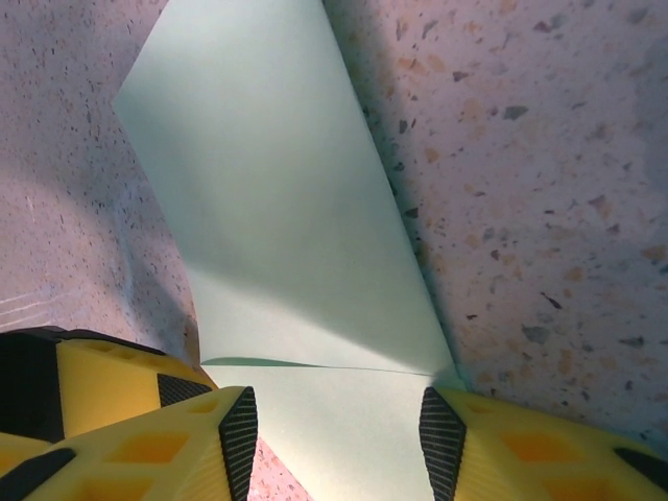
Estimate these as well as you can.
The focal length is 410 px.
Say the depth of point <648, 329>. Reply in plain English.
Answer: Point <648, 329> sits about 6.3 cm away.
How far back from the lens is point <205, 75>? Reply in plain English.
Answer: 11.6 cm, roughly.
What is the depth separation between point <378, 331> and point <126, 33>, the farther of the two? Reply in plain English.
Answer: Around 4.1 cm deeper.
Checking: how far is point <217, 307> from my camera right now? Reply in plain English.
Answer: Around 14.3 cm.
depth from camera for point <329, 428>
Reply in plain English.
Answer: That's 12.0 cm.
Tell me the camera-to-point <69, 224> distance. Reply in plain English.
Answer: Its depth is about 22.7 cm.
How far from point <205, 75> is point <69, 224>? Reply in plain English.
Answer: Roughly 16.1 cm.
